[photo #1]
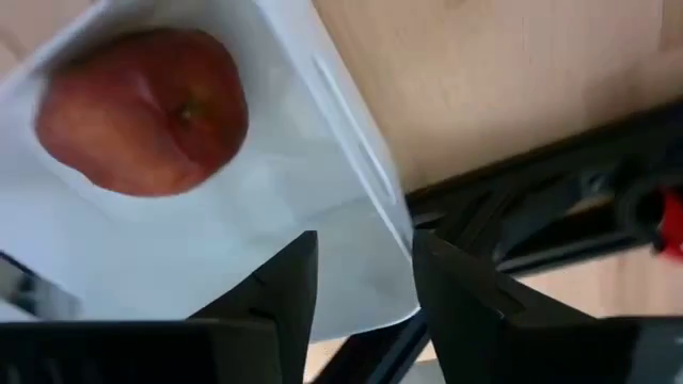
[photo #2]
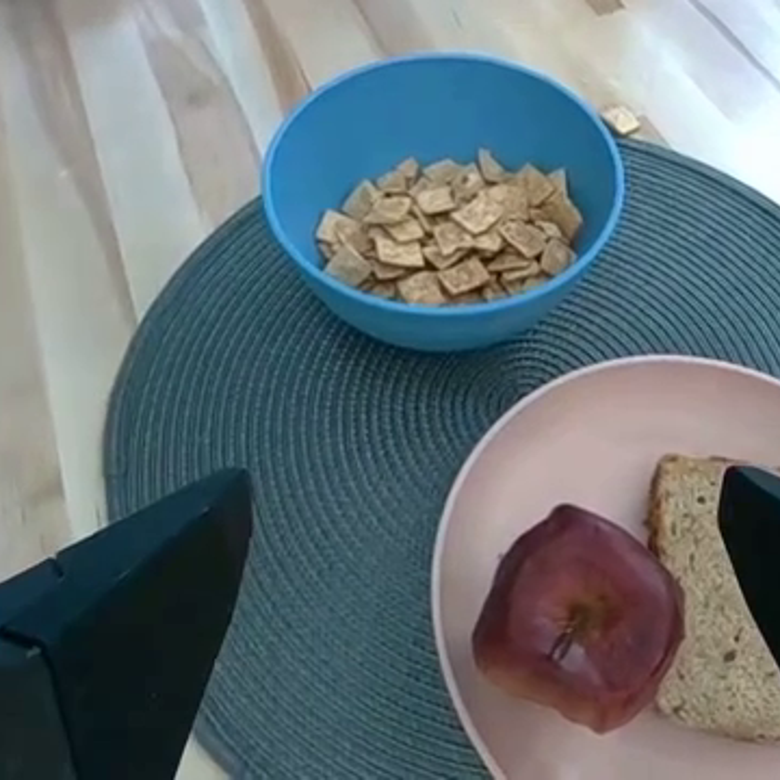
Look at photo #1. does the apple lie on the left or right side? left
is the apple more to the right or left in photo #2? right
